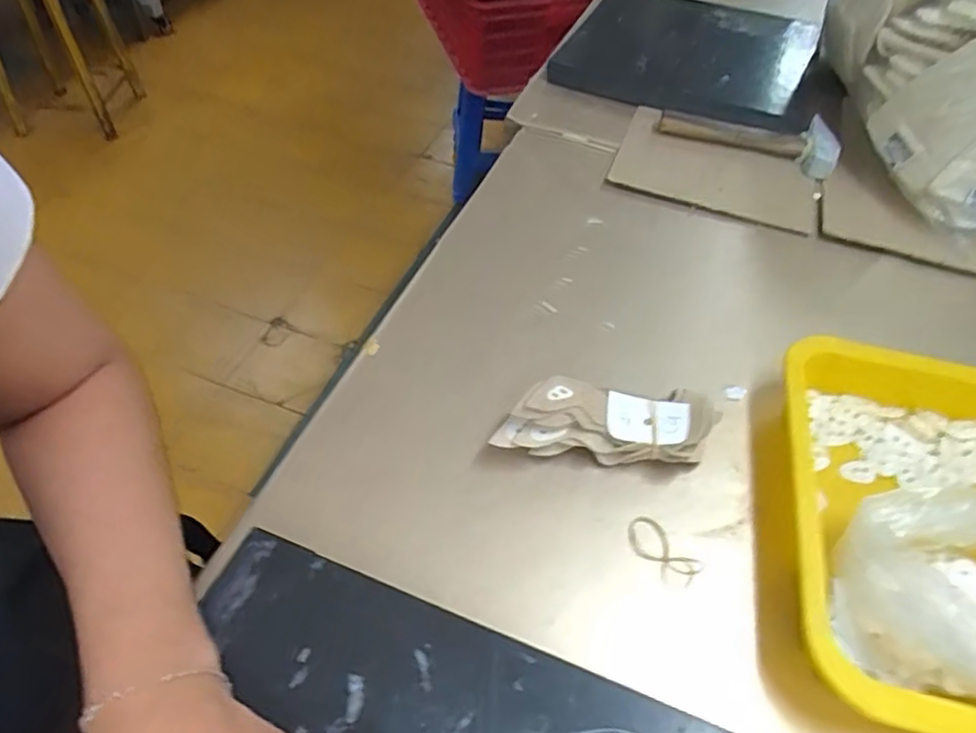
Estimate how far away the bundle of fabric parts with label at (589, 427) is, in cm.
43.0
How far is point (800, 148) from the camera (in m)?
0.700
